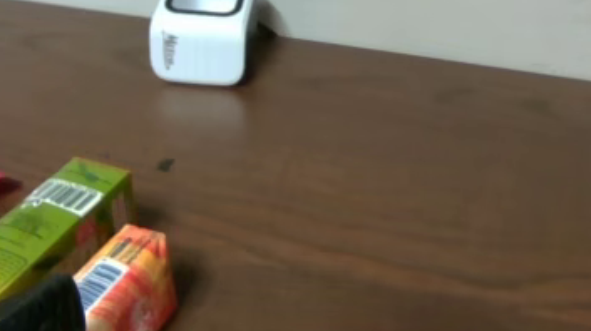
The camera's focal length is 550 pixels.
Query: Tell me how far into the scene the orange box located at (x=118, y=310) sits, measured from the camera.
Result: 248 millimetres
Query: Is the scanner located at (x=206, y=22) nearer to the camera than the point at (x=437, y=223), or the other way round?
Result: the point at (x=437, y=223)
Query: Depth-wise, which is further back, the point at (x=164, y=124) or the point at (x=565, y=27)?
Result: the point at (x=565, y=27)
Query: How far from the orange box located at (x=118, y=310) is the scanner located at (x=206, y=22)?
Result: 306 millimetres
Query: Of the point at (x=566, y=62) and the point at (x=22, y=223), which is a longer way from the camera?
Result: the point at (x=566, y=62)
